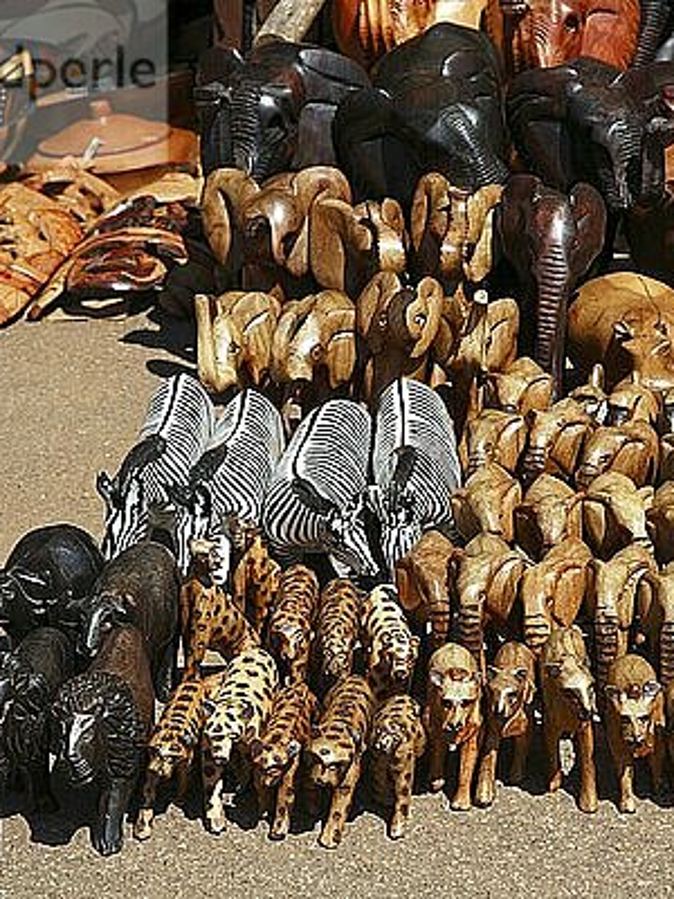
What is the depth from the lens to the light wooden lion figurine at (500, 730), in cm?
455.1
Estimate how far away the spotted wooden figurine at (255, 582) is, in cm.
494.5
